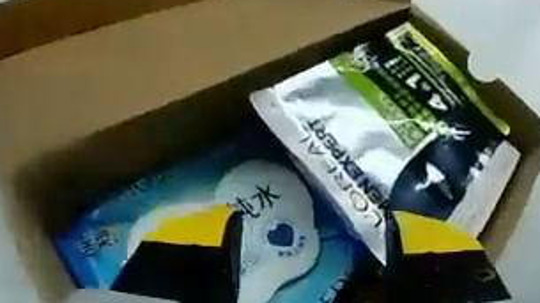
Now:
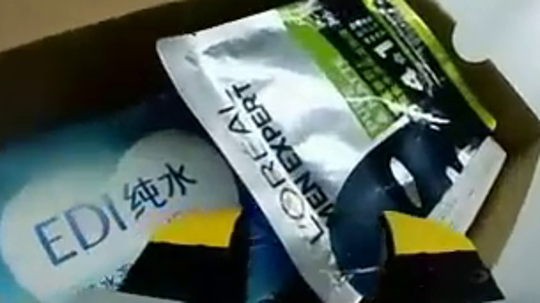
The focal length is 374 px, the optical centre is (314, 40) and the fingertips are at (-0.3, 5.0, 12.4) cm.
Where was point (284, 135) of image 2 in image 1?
[347, 153]
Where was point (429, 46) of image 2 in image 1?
[449, 74]
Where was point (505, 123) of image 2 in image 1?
[517, 128]
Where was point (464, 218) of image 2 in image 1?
[486, 208]
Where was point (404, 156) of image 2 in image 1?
[436, 161]
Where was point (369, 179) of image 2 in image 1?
[411, 180]
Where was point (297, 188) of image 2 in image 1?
[360, 190]
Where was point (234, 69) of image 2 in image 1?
[306, 110]
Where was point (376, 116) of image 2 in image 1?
[411, 133]
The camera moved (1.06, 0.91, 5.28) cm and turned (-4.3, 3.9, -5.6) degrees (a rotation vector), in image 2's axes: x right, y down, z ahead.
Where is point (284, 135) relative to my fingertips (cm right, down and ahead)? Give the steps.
Same point in image 1: (347, 153)
Lens distortion: small
With the camera's turn undone = (347, 153) rotated by (4.3, -3.9, 5.6) degrees = (312, 124)
Shift in x = 312 − 284 = 28 px
Pixels from centre = 312 − 314 = -2 px
Depth = (focal length × move right − pixels from centre × move ahead) / shift = (374 × 1.06 − (-2) × 5.28) / 28 = (396.44 − (-10.56)) / 28 = 407 / 28 = 14.5 cm
Right of the camera = (x − centre x) × depth / focal length = (284 − 314) × 14.5 / 374 = -1.2 cm
Down from the camera = (y − centre y) × depth / focal length = (135 − 40) × 14.5 / 374 = 3.7 cm
Offset = (right, down, depth) − fingertips = (-1.2, 3.7, 14.5) − (-0.3, 5.0, 12.4) = (-0.9, -1.3, 2.1) cm
Would closing now pinch that exact spot? no
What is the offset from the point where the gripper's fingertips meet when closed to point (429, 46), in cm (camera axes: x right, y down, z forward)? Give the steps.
Same point in image 1: (449, 74)
Lens distortion: too large to triangulate
Estimated depth ≈ 21.7 cm
Right of the camera ≈ 6.9 cm
Down from the camera ≈ 0.4 cm
Offset = (right, down, depth) − fingertips = (6.9, 0.4, 21.7) − (-0.3, 5.0, 12.4) = (7.2, -4.6, 9.3) cm
Would closing now pinch that exact spot? no
